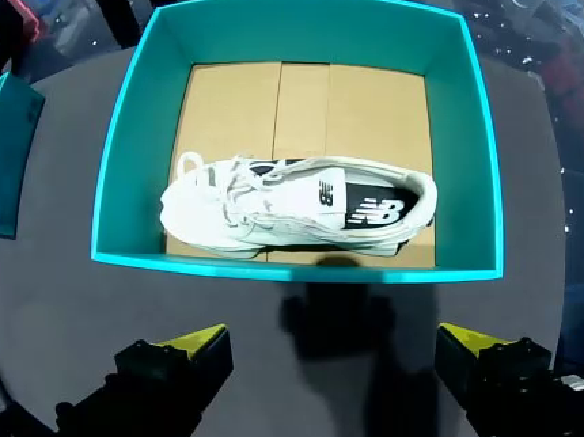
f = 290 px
Would a line sliding down from the top of the photo reach the white sneaker seen at column 238, row 206 before the teal shoebox seen at column 262, row 26? No.
If you crop this photo a little at a time from the top edge, which of the teal shoebox seen at column 262, row 26 or the white sneaker seen at column 238, row 206 gets cut off first? The teal shoebox.
